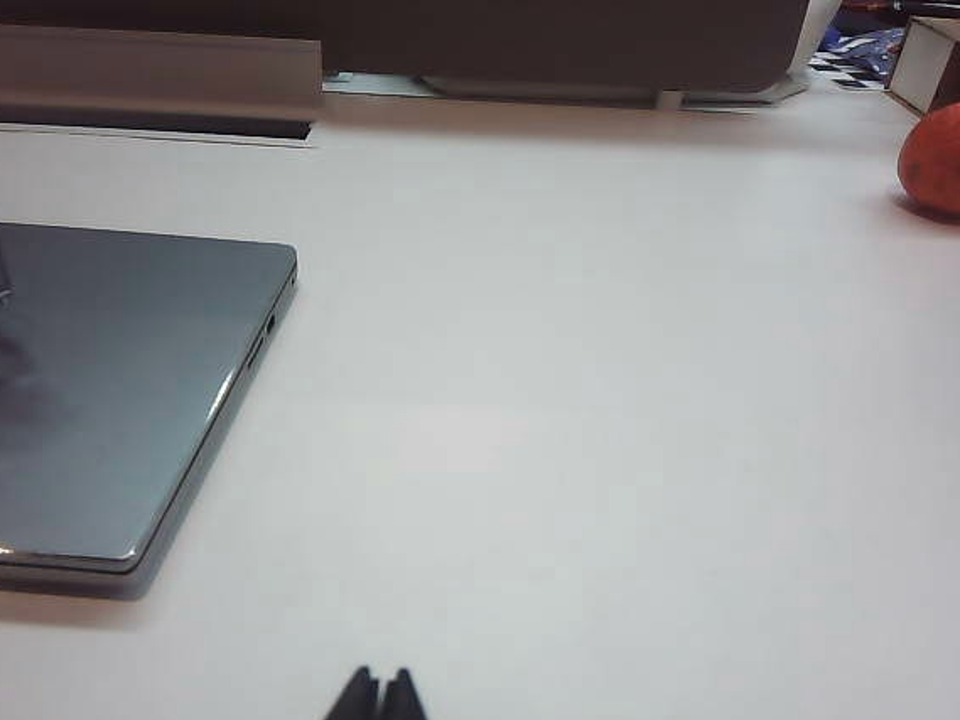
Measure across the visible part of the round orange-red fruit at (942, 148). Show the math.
Actual size: about 8.0 cm
Endpoints: (942, 107), (942, 221)
Size in the image = 221 - 107 = 114 px
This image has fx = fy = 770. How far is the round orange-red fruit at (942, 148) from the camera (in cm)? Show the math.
Depth = focal length * actual size / size in the image = 770 * 8.0 / 114 = 54.0 cm
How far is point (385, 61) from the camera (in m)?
0.695
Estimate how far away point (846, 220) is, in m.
0.539
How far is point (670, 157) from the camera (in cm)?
62.6
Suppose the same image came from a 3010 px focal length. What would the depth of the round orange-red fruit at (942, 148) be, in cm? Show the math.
Depth = focal length * actual size / size in the image = 3010 * 8.0 / 114 = 211.2 cm
